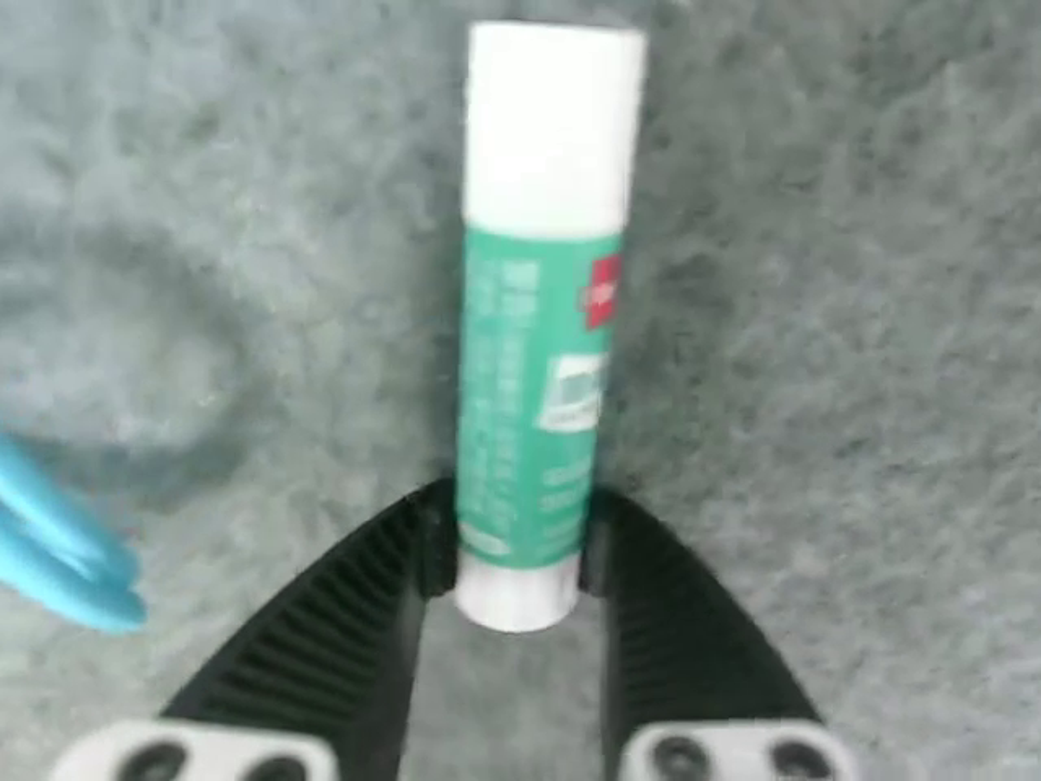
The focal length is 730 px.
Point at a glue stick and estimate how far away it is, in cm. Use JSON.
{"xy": [555, 88], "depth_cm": 7.9}
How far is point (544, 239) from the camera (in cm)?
8.6
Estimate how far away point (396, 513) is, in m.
0.12
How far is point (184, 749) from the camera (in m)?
0.07
